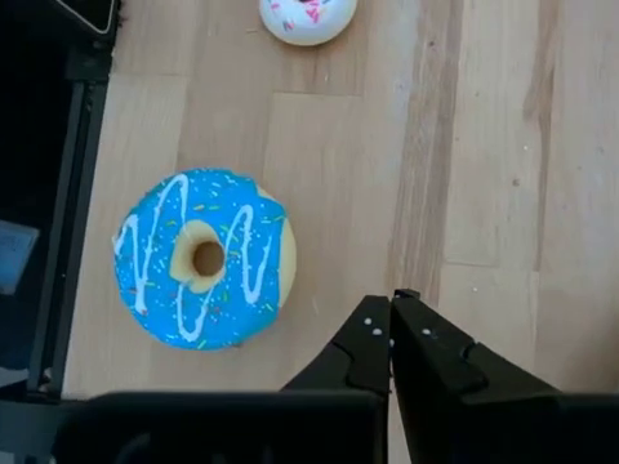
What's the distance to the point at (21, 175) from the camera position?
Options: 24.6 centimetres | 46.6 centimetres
24.6 centimetres

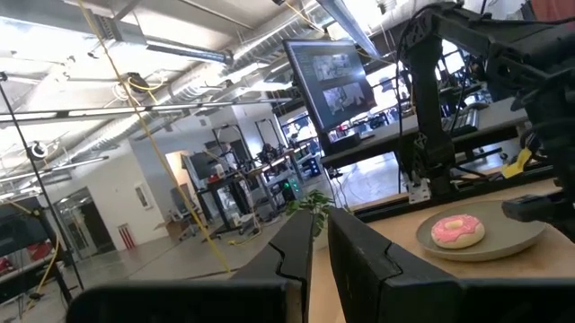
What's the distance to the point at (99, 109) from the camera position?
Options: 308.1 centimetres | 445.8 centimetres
445.8 centimetres

